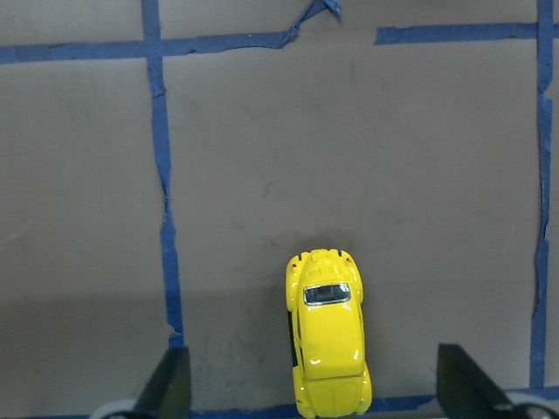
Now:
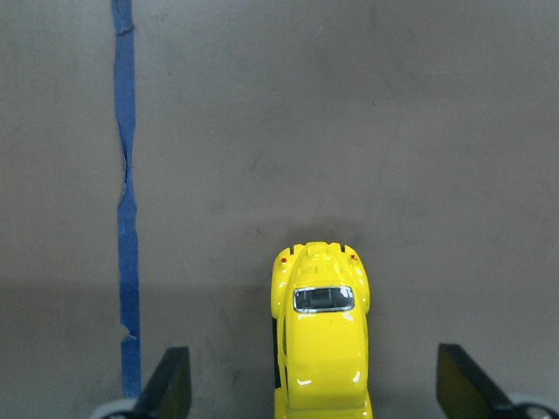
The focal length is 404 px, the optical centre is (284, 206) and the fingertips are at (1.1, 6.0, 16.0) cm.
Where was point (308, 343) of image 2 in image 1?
[317, 329]
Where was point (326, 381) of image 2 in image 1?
[332, 358]
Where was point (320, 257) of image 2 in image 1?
[323, 262]
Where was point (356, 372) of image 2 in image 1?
[356, 350]
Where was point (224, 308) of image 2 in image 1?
[249, 306]
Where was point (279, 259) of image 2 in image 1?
[291, 265]
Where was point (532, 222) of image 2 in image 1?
[488, 222]
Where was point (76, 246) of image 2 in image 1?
[131, 265]
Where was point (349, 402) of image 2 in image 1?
[351, 372]
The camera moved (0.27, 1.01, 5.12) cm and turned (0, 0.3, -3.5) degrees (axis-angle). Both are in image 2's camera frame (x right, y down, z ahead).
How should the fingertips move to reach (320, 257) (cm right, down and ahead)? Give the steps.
Same point in image 1: (323, 262)
Lens distortion: small
With the camera's turn undone = (323, 262) rotated by (0, -0.3, 3.5) degrees = (317, 264)
Disparity in y = 264 - 257 = 7 px, too small to triangulate
Depth ≈ 16.6 cm
Right of the camera = (x - centre x) × depth / focal length = (320 - 284) × 16.6 / 404 = 1.5 cm
Down from the camera = (y - centre y) × depth / focal length = (257 - 206) × 16.6 / 404 = 2.1 cm
From the fingertips = (right, down, depth) - fingertips = (1.5, 2.1, 16.6) - (1.1, 6.0, 16.0) = (0.4, -3.9, 0.6) cm
Is that point where the fingertips would close? no
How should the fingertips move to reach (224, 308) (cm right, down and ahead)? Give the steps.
Same point in image 1: (249, 306)
Lens distortion: small
With the camera's turn undone = (249, 306) rotated by (0, -0.3, 3.5) degrees = (241, 304)
Disparity in x = 241 - 224 = 17 px
Pixels from centre = 241 - 284 = -43 px
Depth = (focal length × move right - pixels from centre × move ahead) / disparity = (404 × 0.27 - (-43) × 5.12) / 17 = (109.08 - (-220.16)) / 17 = 329.24 / 17 = 19.4 cm
Right of the camera = (x - centre x) × depth / focal length = (224 - 284) × 19.4 / 404 = -2.9 cm
Down from the camera = (y - centre y) × depth / focal length = (308 - 206) × 19.4 / 404 = 4.9 cm
From the fingertips = (right, down, depth) - fingertips = (-2.9, 4.9, 19.4) - (1.1, 6.0, 16.0) = (-4.0, -1.1, 3.4) cm
Is that point where the fingertips would close? no
